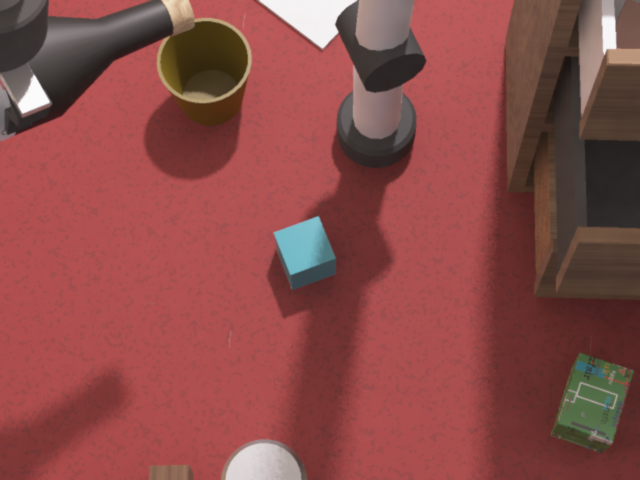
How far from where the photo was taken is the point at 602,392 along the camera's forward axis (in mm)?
1195

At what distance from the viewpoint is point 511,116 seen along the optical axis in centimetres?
129.0

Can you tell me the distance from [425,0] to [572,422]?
43.9cm

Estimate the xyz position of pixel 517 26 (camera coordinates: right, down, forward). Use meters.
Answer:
(0.173, -0.187, 1.260)

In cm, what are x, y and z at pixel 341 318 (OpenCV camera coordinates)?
(1.9, 6.9, 126.9)

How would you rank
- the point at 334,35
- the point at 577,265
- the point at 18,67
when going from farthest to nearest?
the point at 334,35 > the point at 577,265 > the point at 18,67

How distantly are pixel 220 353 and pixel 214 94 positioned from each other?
250 millimetres

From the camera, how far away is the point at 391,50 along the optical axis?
1131 mm

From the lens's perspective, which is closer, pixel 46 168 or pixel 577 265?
pixel 577 265

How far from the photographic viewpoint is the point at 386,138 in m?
1.290

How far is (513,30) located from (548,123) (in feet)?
0.506

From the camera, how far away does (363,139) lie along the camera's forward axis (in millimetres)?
1290

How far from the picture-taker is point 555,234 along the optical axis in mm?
1177

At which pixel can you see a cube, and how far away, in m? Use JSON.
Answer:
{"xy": [305, 253], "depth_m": 1.246}

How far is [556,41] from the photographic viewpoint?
103.7cm

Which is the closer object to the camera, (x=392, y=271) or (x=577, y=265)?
(x=577, y=265)

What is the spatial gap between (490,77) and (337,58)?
14.5 cm

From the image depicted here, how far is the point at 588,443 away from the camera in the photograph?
1.210 metres
